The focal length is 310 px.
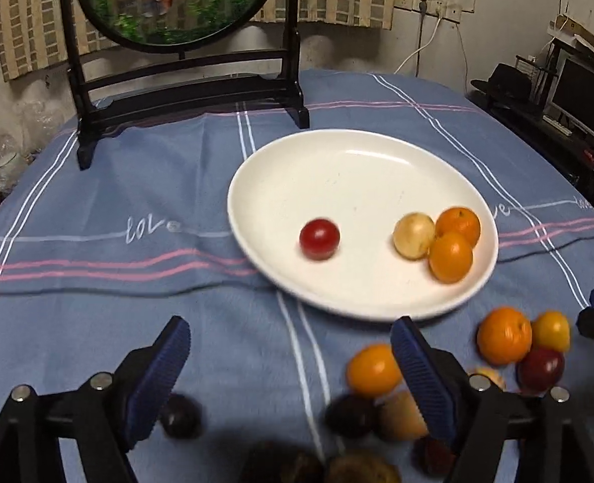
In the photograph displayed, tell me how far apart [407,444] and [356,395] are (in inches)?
1.98

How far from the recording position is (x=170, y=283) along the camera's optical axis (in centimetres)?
23.1

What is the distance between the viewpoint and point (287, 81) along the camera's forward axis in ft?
1.475

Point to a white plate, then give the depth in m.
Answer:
(354, 159), 0.349 m

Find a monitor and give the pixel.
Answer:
[590,104]

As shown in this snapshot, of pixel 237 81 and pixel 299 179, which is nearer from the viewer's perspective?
pixel 299 179

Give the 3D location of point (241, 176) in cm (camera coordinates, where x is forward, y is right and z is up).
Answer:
(28.4, -5.2, 6.1)

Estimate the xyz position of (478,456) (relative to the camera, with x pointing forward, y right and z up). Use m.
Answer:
(0.046, 0.039, -0.046)

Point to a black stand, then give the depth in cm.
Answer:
[188, 96], 41.9 cm

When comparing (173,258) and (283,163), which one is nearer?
(173,258)

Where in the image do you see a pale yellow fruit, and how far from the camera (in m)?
(413, 236), 0.238 m

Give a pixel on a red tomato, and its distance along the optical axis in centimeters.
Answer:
(319, 238), 23.6 centimeters

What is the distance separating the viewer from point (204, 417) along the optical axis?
0.164 m

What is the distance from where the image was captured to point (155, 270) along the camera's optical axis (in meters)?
0.238

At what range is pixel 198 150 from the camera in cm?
36.7

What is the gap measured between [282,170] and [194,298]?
0.540 ft

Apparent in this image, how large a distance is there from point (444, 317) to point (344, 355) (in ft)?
0.294

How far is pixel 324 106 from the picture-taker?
48.2cm

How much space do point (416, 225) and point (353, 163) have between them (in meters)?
0.136

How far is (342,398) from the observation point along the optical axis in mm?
162

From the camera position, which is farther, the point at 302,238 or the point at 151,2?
the point at 151,2

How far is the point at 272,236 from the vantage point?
0.265 metres
